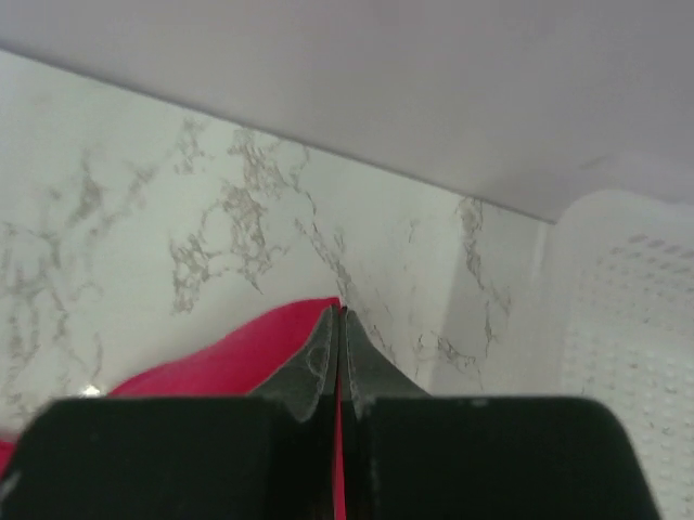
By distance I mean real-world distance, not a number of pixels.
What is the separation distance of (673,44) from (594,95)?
35 mm

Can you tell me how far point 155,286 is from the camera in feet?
0.879

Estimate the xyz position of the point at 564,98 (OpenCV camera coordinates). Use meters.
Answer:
(0.104, -0.078, 0.200)

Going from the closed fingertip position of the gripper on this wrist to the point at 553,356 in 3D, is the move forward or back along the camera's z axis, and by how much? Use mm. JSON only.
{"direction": "forward", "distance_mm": 33}

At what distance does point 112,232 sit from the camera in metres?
0.272

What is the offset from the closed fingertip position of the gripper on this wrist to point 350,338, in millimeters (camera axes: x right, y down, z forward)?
(3, 0, -37)

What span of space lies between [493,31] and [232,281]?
20.0 centimetres

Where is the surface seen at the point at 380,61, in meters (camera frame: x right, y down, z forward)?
(0.017, -0.100, 0.210)

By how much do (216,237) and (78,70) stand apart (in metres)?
0.157

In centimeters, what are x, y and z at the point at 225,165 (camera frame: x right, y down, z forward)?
(-8.3, -6.6, 29.3)

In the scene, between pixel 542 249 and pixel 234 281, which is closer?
pixel 234 281

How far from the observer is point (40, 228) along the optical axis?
10.49 inches

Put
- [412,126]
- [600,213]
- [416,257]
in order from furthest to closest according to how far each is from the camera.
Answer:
1. [416,257]
2. [412,126]
3. [600,213]

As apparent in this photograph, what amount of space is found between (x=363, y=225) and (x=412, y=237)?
1.40 inches

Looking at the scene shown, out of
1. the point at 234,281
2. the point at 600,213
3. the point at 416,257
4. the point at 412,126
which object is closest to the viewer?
the point at 600,213

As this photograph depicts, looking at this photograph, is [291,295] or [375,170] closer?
[291,295]

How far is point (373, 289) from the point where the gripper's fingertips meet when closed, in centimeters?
14.0

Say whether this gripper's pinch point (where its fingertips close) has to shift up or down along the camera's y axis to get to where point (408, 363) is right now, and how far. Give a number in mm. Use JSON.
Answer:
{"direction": "down", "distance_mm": 47}

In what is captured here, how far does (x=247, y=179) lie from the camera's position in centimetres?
29.3

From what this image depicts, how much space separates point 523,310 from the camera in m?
0.298

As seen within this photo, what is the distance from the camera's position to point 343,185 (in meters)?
0.302

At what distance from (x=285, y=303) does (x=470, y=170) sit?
0.151m

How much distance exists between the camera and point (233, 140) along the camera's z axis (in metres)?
0.299

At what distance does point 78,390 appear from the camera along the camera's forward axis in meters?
0.248

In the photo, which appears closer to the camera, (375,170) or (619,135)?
(619,135)

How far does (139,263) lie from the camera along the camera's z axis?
0.270 metres

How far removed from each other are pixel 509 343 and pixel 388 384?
0.234 metres
